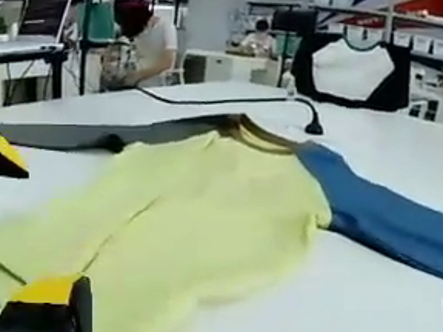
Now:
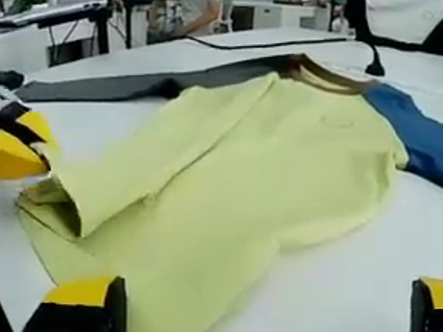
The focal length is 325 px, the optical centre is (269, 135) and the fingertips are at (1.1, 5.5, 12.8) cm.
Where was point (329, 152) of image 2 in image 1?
[258, 211]
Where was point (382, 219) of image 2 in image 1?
[302, 276]
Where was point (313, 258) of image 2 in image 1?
[231, 313]
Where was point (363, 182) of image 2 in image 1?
[287, 241]
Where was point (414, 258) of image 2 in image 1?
[336, 314]
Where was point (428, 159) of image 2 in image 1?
[351, 219]
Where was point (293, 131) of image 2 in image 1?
[226, 189]
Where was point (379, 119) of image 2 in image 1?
[309, 179]
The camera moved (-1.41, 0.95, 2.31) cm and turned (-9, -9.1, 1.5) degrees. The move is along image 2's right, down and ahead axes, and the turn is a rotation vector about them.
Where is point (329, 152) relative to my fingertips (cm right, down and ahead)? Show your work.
Same point in image 1: (258, 211)
Lens distortion: too large to triangulate
Depth ≈ 26.8 cm
Right of the camera = (x - centre x) * depth / focal length = (329 - 269) * 26.8 / 325 = 4.9 cm
Down from the camera = (y - centre y) * depth / focal length = (152 - 135) * 26.8 / 325 = 1.4 cm
Offset = (right, down, depth) - fingertips = (4.9, 1.4, 26.8) - (1.1, 5.5, 12.8) = (3.8, -4.1, 14.0) cm
Between the fingers? no
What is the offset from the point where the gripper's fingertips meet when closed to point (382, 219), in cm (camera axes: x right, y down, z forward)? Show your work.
Same point in image 1: (302, 276)
Lens distortion: too large to triangulate
Depth ≈ 19.7 cm
Right of the camera ≈ 7.3 cm
Down from the camera ≈ 5.4 cm
Offset = (right, down, depth) - fingertips = (7.3, 5.4, 19.7) - (1.1, 5.5, 12.8) = (6.2, -0.1, 6.9) cm
Between the fingers? no
